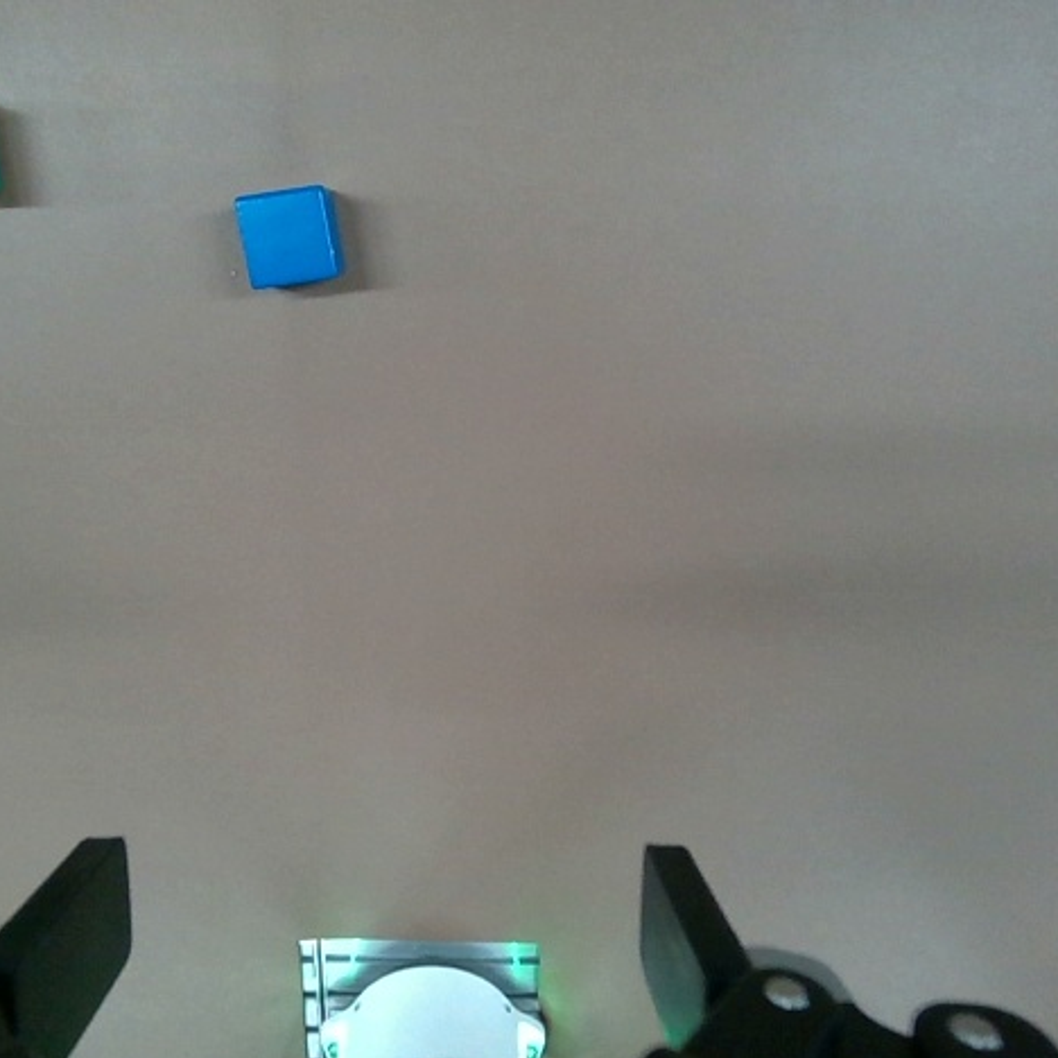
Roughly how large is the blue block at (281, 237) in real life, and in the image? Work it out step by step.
Physical span ≈ 5.4 cm
Opposite edges: (242, 245), (337, 228)
Span in pixels = √((337 - 242)² + (245 - 228)²) = 97 px
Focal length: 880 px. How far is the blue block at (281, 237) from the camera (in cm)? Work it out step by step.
Distance = focal length × physical span / span in pixels = 880 × 5.4 / 97 = 49.0 cm
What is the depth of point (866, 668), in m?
0.620
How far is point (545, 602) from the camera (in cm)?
60.6
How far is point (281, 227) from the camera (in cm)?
48.0
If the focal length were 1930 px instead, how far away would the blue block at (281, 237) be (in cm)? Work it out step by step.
Distance = focal length × physical span / span in pixels = 1930 × 5.4 / 97 = 107.4 cm
